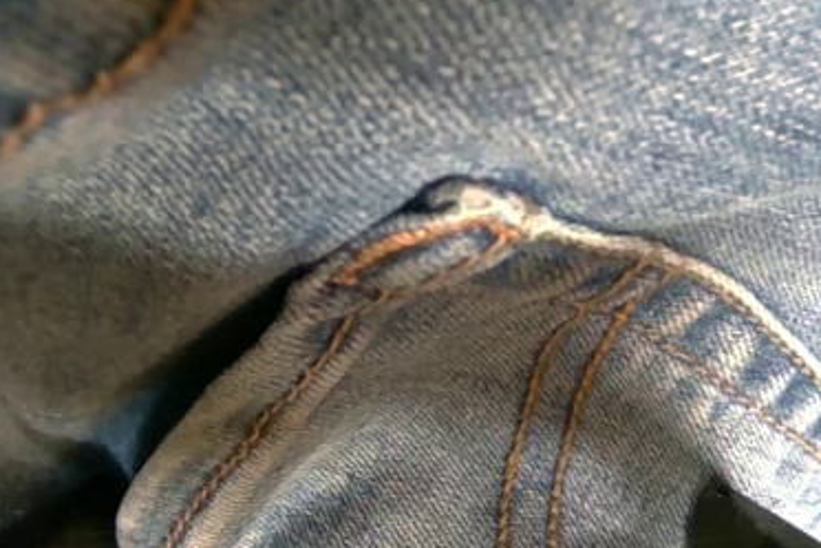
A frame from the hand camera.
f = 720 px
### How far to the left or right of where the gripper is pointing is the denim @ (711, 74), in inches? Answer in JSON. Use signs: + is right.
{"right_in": 1.1}

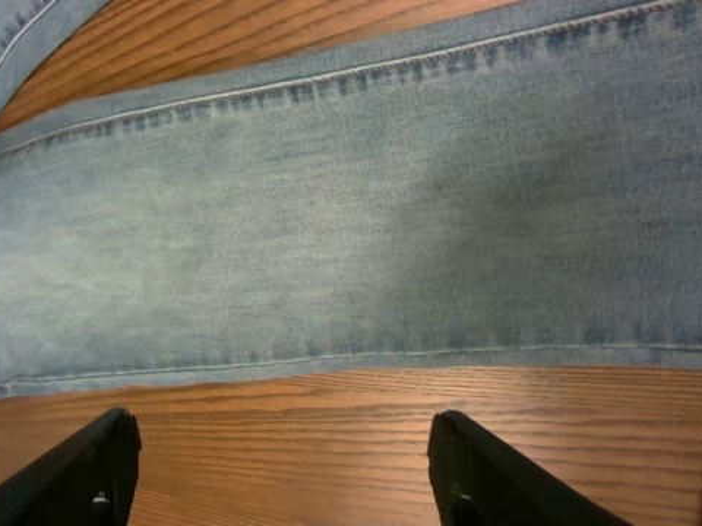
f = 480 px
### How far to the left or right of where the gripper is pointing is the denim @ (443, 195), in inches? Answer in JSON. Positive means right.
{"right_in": 3.1}

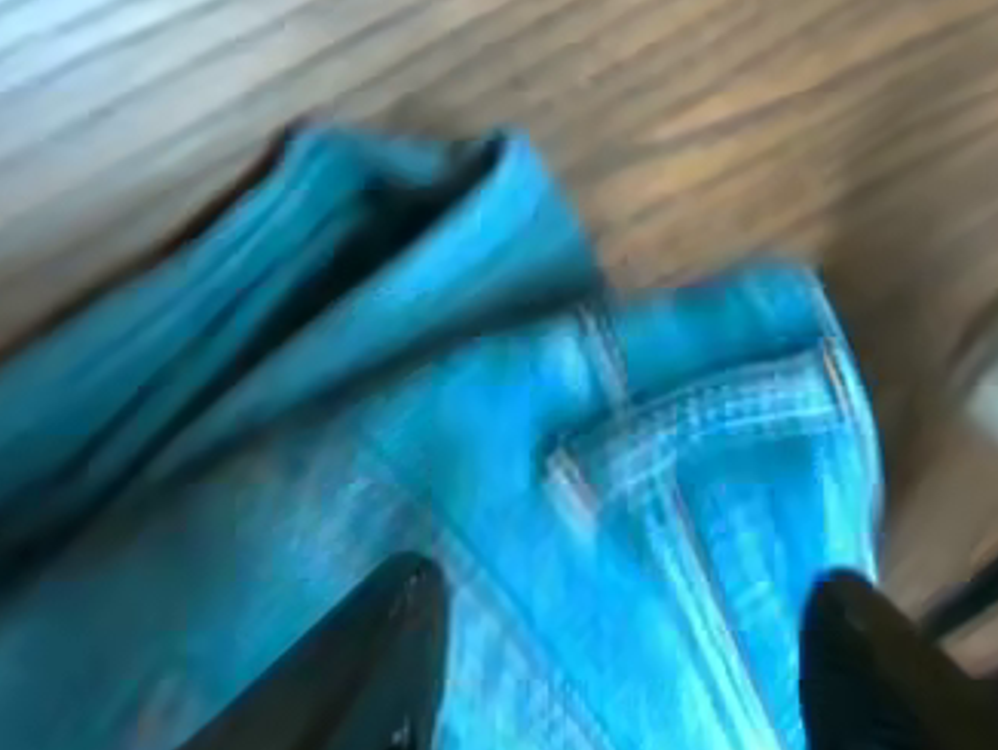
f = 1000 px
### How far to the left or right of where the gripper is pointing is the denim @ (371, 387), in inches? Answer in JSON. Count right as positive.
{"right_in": -1.7}

